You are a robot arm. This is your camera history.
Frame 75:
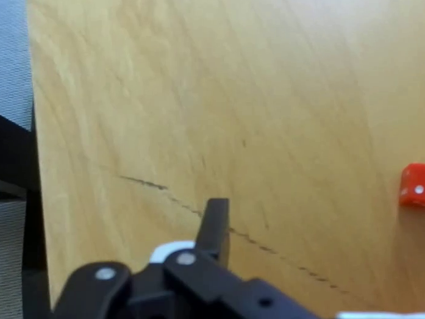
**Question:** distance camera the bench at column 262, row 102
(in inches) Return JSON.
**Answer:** {"estimate_in": 7.7}

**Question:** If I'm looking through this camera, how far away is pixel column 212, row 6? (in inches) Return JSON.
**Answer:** {"estimate_in": 8.3}

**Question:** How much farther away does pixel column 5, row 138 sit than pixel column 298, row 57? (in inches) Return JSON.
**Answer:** {"estimate_in": 21.3}

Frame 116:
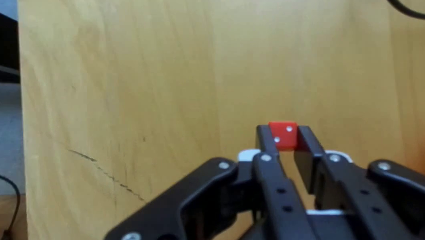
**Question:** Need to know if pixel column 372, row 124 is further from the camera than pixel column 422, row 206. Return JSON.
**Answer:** {"estimate": true}

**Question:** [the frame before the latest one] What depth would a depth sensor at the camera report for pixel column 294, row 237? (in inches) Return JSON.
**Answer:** {"estimate_in": 7.0}

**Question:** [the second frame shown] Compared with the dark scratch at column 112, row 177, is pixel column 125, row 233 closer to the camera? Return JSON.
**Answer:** {"estimate": true}

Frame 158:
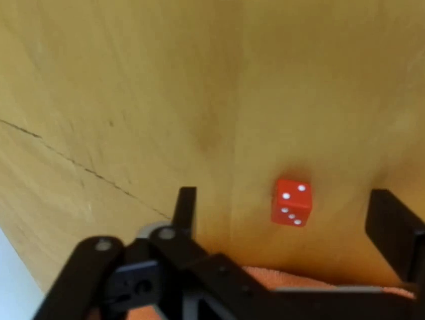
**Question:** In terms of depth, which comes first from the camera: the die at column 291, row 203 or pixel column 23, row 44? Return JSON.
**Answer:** {"estimate": "pixel column 23, row 44"}

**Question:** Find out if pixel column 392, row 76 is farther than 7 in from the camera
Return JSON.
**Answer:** {"estimate": false}

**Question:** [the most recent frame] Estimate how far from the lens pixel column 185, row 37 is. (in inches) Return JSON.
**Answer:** {"estimate_in": 5.1}

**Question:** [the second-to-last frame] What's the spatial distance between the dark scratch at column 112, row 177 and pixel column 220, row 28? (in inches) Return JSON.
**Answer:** {"estimate_in": 5.1}

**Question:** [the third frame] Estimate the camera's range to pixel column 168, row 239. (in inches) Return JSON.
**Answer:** {"estimate_in": 4.5}

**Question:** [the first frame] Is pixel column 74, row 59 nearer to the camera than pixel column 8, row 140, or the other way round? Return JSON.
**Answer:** {"estimate": "pixel column 74, row 59"}

